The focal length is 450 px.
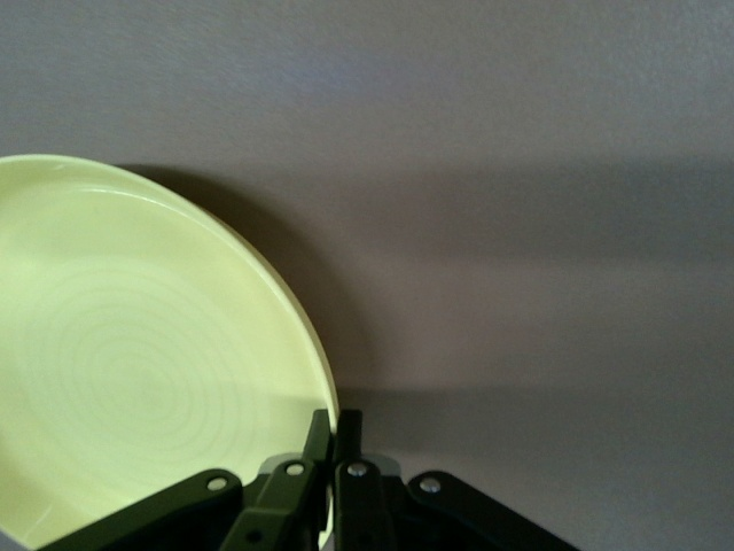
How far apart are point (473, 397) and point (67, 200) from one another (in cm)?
16.0

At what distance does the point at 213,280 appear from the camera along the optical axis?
0.153 meters

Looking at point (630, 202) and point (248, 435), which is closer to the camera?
point (630, 202)

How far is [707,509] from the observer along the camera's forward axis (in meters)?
0.169

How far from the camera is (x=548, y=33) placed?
0.414ft

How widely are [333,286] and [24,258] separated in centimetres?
11.3

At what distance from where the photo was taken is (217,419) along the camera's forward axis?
172mm

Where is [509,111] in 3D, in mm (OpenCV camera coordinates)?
(42, -50, 134)

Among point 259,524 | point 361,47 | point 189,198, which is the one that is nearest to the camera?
point 259,524

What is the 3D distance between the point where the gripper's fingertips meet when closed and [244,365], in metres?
0.044

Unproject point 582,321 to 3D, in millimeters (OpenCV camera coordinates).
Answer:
(73, 15, 152)

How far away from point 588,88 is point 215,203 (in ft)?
0.409

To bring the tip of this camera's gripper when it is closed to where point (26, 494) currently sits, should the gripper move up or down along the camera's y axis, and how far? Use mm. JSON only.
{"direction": "down", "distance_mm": 34}

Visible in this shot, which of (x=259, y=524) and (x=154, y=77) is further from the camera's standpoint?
(x=154, y=77)

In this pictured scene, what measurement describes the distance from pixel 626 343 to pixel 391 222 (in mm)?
92

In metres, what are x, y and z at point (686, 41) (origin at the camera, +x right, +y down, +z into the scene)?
(0.088, -0.066, 0.123)

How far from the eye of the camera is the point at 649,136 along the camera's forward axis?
0.430 ft

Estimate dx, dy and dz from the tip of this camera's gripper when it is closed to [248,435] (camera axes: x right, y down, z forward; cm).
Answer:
(-3.6, 0.2, 0.8)

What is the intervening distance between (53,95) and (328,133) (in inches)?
3.79

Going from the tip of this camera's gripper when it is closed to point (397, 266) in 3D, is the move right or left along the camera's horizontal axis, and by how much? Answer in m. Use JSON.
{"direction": "right", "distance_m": 0.020}

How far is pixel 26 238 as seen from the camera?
0.157 metres

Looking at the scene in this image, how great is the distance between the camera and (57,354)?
17.3cm

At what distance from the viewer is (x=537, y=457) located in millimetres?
171

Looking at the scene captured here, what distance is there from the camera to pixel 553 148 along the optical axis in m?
0.136

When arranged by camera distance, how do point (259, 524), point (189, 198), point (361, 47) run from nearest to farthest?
1. point (259, 524)
2. point (361, 47)
3. point (189, 198)

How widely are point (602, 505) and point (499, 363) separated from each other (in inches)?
3.01

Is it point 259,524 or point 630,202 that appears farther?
point 630,202
